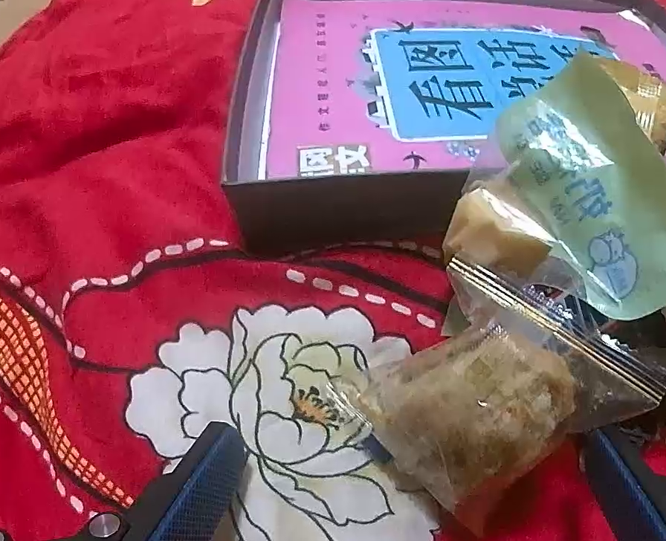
> What is the depth value of the spot at pixel (325,77)?
~23.2 cm.
> How far away from the viewer does the spot at pixel (72,400) sit?
~13.3 cm.
> How far does the spot at pixel (65,99) lie from the point of view of this shot?
~24.4 cm.
